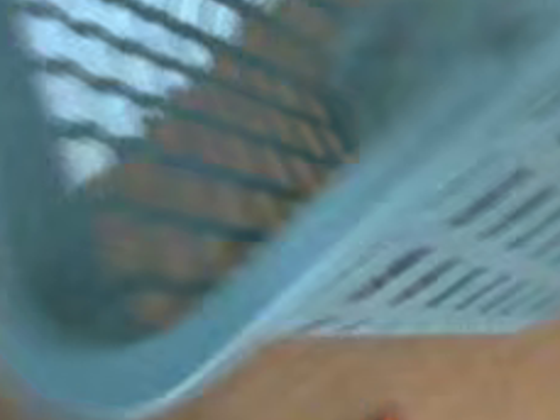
How much distance separates the camera from the spot at pixel (3, 120) (cm)? Just the number. Answer: 26.8
What is the distance between the camera and the spot at pixel (482, 3) (cm)? Just the number. Answer: 43.8
Say the depth of the spot at pixel (6, 172). I need it in cm. Just the number. Answer: 25.5
From where the camera is, is the spot at pixel (407, 64) the more distant one compared to the spot at pixel (6, 238)? (Y/N) Answer: Y
i need the depth for the spot at pixel (282, 391)
I need it in cm. Just the number. Answer: 50.0
Tell me the distance from the camera to the spot at pixel (390, 50). I need it in cm. Just the number. Answer: 47.0
What is the Euclidean distance between the spot at pixel (3, 120) and the spot at pixel (390, 50) (cm)? Just the number. Answer: 26.3
